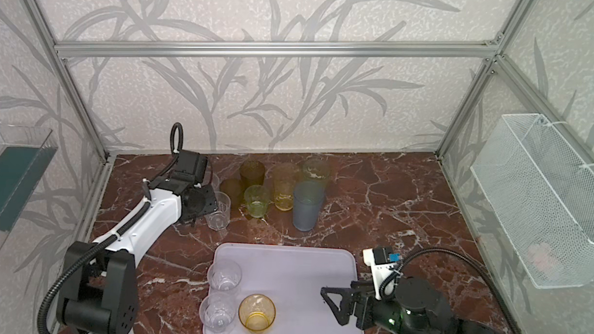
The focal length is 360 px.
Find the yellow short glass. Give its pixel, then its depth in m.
(257, 311), 0.869 m
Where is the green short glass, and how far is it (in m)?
(257, 196), 1.072 m
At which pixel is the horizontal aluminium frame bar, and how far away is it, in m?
(466, 50), 0.979 m
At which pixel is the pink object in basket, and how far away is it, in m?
(539, 253), 0.766 m
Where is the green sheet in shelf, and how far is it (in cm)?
(1, 196), 64.6 cm
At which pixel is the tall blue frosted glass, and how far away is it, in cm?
(309, 194), 103.5 cm
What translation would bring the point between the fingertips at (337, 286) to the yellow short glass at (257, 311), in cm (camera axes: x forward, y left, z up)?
13.7, 16.4, -10.2
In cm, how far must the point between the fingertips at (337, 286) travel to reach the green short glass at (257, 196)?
41.5
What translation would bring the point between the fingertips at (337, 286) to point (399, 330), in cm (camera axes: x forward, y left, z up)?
-12.7, -7.6, -3.9
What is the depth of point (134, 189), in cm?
114.5
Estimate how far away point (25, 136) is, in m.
0.888
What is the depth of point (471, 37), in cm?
96.7
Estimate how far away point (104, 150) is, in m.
1.252
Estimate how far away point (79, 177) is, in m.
1.138
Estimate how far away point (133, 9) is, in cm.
90.5
